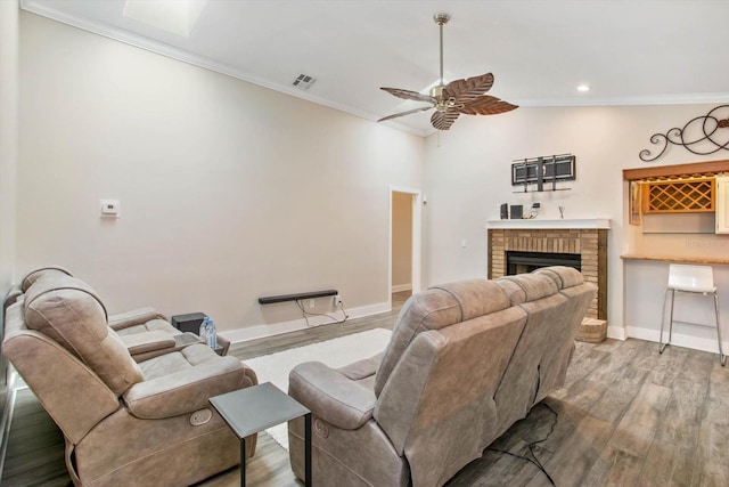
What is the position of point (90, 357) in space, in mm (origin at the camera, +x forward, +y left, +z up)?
(1581, 1203, -500)

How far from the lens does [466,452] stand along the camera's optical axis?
1.73 meters

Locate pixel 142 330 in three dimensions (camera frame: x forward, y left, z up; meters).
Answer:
(2.96, 1.82, -0.71)

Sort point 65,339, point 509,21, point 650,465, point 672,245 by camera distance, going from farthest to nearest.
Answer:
point 672,245
point 509,21
point 650,465
point 65,339

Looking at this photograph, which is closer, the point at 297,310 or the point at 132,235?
the point at 132,235

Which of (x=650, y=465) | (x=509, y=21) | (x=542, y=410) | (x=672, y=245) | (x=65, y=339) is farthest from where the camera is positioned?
(x=672, y=245)

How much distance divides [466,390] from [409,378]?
36 cm

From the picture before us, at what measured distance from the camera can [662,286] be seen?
442cm

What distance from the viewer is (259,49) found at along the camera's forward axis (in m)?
3.93

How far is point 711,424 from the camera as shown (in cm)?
250

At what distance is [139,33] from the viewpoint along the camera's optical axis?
351 cm

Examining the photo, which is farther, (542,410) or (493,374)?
(542,410)

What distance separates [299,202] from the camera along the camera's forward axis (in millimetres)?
4914

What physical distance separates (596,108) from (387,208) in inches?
126

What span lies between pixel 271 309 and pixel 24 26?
11.6 ft

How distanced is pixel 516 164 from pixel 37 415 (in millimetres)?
6024

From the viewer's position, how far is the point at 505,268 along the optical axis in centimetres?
559

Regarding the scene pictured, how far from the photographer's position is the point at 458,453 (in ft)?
5.48

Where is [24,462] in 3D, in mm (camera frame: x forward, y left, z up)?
(2031, 1918, -1233)

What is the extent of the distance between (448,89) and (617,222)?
3.21 meters

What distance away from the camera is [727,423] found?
252cm

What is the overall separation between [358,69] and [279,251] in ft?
8.26

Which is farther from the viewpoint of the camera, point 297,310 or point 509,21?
point 297,310
